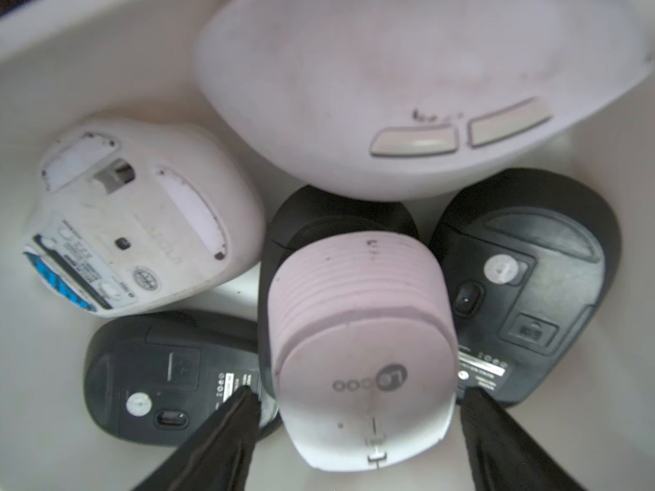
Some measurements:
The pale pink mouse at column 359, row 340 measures 5.3 cm across.
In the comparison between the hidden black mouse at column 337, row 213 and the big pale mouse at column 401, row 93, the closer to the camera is the big pale mouse.
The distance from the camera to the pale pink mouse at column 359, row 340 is 7.3 cm.
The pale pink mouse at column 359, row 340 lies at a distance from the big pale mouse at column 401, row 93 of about 5.6 cm.
